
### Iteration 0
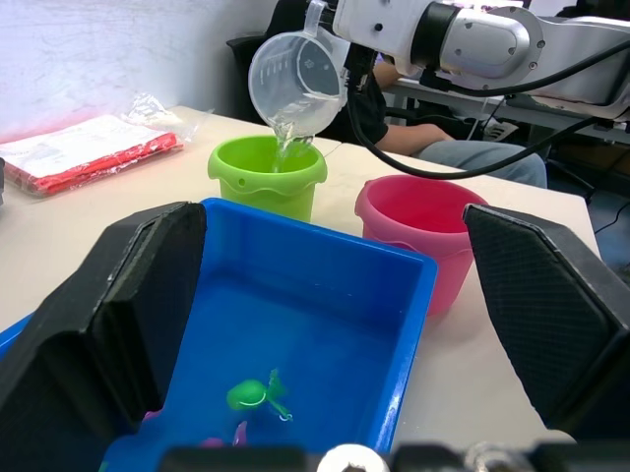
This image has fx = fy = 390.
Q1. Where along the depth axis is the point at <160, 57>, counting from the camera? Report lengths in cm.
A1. 77.6 centimetres.

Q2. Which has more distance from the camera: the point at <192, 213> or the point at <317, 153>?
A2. The point at <317, 153>.

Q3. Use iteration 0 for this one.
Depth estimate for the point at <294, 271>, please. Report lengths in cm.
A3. 31.5 centimetres.


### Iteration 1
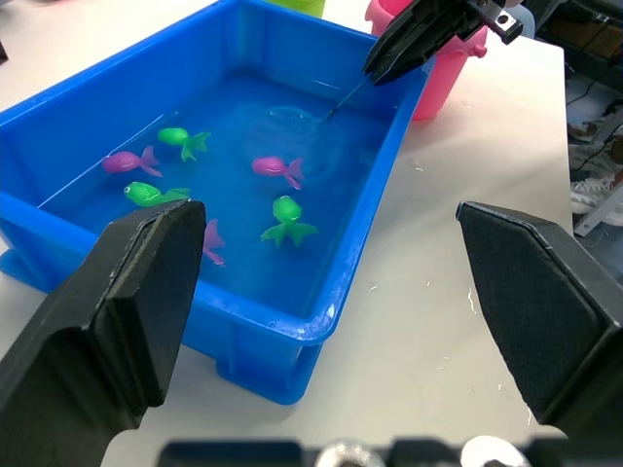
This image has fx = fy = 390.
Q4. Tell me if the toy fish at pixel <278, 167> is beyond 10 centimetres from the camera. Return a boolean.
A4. True

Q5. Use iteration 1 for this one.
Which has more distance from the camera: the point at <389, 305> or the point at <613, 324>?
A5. The point at <389, 305>.

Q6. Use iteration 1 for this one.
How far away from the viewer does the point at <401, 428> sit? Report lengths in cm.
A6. 19.4 centimetres.

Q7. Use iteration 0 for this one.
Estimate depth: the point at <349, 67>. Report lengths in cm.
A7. 30.1 centimetres.

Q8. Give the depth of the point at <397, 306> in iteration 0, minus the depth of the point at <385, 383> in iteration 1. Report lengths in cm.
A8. 8.0 centimetres.

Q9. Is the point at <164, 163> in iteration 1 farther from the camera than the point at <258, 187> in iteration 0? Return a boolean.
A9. False

